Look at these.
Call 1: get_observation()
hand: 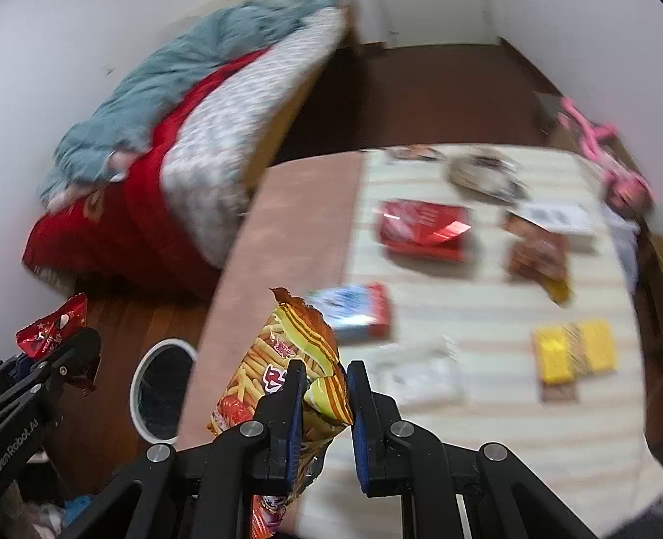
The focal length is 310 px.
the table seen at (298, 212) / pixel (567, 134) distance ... 944 mm
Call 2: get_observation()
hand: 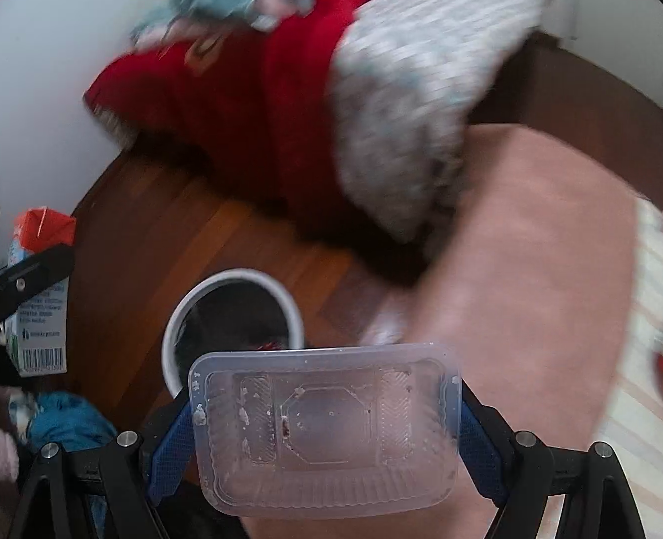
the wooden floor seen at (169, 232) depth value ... 939 mm
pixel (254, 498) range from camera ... 78 mm
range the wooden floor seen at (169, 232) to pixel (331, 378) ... 1020 mm
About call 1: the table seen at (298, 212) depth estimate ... 464 mm
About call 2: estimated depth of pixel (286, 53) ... 409 mm
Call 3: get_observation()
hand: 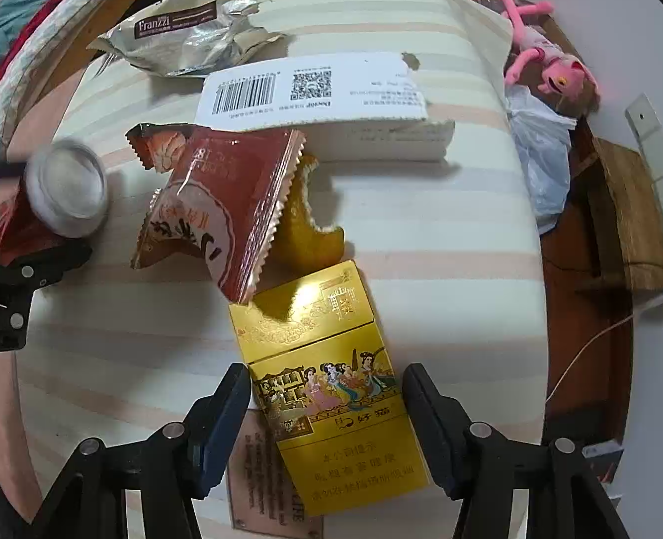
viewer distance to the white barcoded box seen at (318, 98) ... 111 mm
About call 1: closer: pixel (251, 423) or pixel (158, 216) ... pixel (251, 423)
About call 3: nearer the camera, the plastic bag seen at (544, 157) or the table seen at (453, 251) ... the table
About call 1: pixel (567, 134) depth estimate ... 718 mm
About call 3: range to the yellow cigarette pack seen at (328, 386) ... 109 mm
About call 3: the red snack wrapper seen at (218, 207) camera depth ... 94 mm
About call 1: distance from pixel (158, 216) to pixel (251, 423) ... 732 mm
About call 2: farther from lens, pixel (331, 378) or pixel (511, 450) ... pixel (331, 378)
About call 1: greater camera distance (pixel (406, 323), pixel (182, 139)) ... pixel (182, 139)
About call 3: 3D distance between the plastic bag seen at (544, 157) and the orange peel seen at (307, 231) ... 578 mm
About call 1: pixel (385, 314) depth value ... 307 mm
